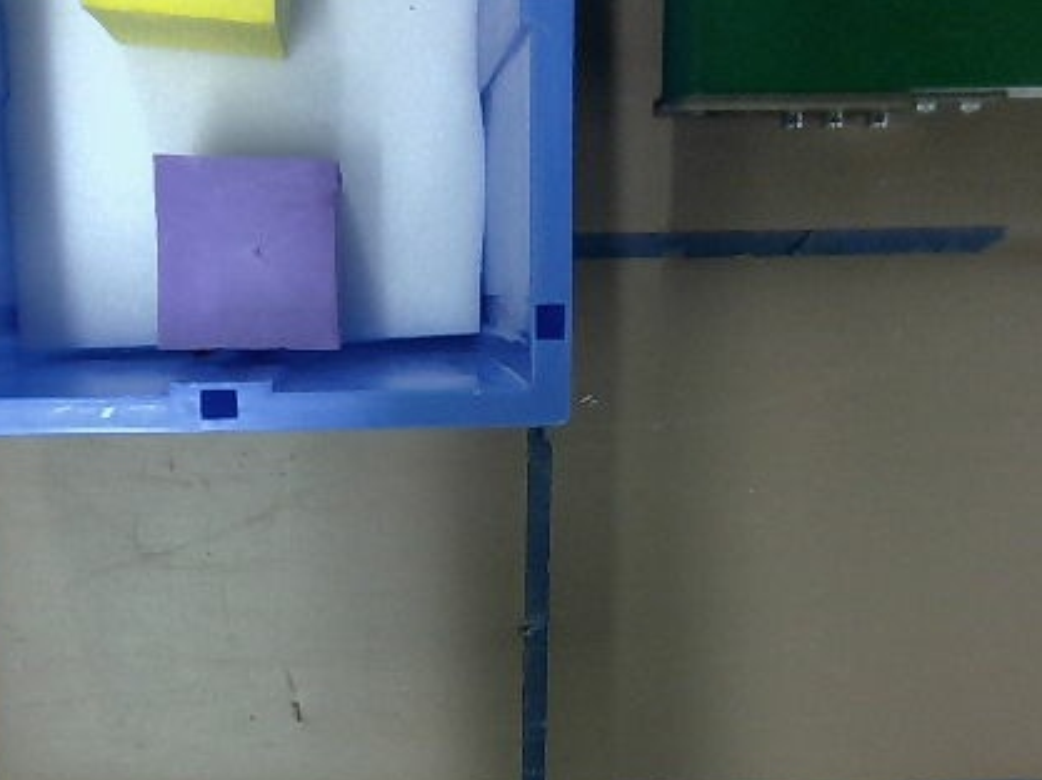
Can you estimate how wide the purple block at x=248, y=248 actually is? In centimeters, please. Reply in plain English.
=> It's about 6.0 cm across.
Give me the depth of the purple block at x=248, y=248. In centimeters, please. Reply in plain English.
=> Estimated at 39.1 cm.
